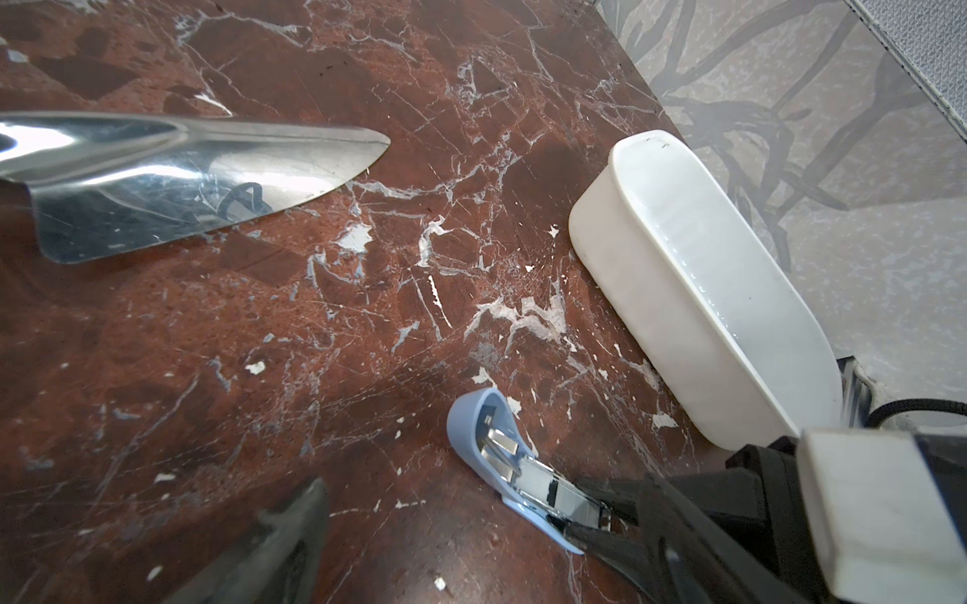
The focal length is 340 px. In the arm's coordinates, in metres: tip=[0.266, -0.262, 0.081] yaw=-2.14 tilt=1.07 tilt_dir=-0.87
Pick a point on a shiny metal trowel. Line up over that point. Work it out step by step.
Shiny metal trowel: pixel (132, 181)
Going straight down, the gripper lands at: (401, 503)
Offset right in the picture ~ -0.122 m
Offset up in the picture ~ 0.099 m
Picture right, in the arm's axes = (cos(yaw), sin(yaw)) = (cos(-2.14), sin(-2.14)) = (-0.539, -0.842)
Picture up, in the arm's axes = (-sin(yaw), cos(yaw)) = (0.842, -0.539)
Move = offset right * picture right + offset up * picture up = -0.122 * (-0.539, -0.842) + 0.099 * (0.842, -0.539) = (0.149, 0.049) m
New position = tip + move = (0.266, -0.262) + (0.149, 0.049) = (0.415, -0.213) m
Distance to move = sqrt(0.149**2 + 0.049**2) = 0.157 m
Lined up already (within 0.02 m)? 0.157 >= 0.02, so no
